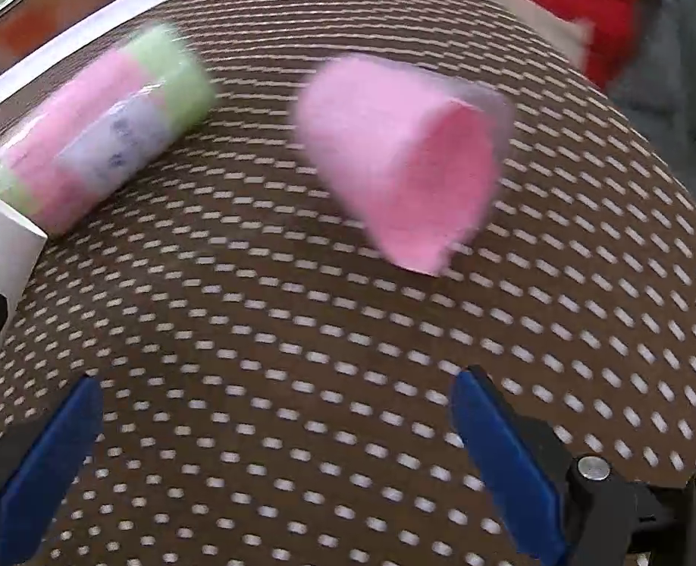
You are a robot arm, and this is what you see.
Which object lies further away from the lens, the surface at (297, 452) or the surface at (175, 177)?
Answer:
The surface at (175, 177).
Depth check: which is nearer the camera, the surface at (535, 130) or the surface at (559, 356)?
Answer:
The surface at (559, 356).
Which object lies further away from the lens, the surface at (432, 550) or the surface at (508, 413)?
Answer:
The surface at (432, 550).
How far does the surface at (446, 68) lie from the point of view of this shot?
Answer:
Roughly 23.3 centimetres.
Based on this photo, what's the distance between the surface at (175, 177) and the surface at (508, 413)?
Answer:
Roughly 21.1 centimetres.
